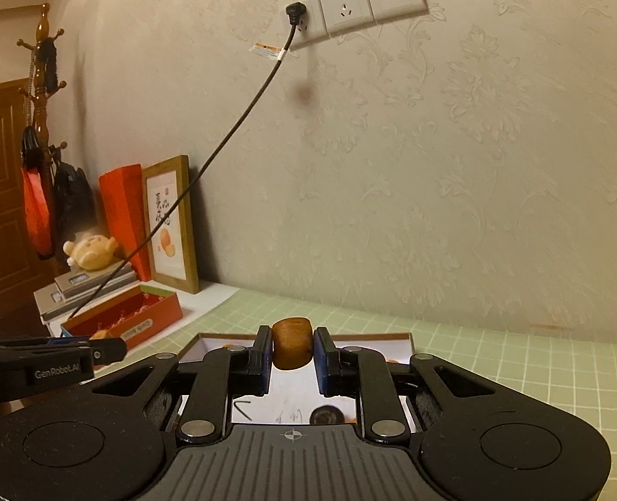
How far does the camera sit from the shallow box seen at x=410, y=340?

40.4 cm

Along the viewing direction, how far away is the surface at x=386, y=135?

47.8 cm

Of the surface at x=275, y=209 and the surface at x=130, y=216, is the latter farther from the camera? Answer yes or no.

yes

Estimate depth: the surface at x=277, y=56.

46.9 cm

